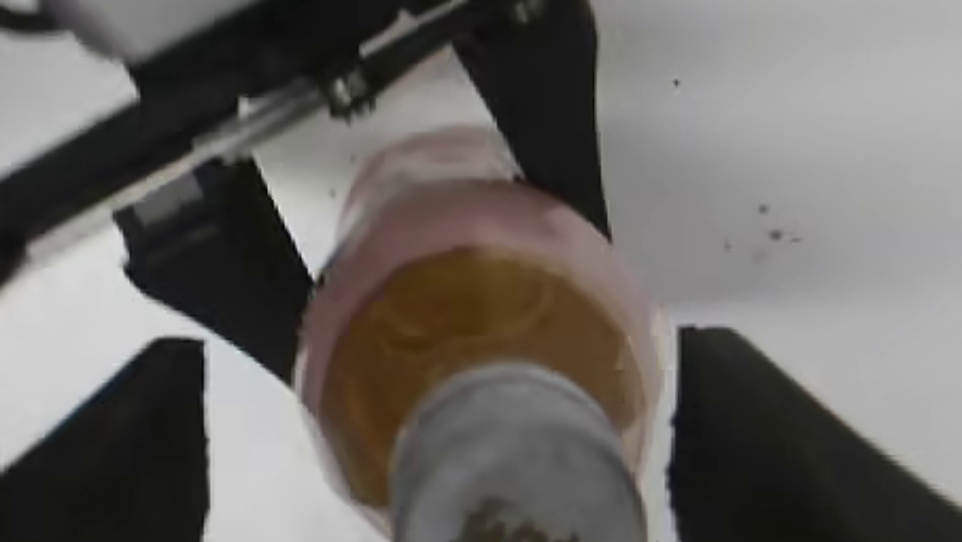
In the pointing direction, the distance still to close between the jaws and the bottle seen at [483, 309] is 2.4 cm.
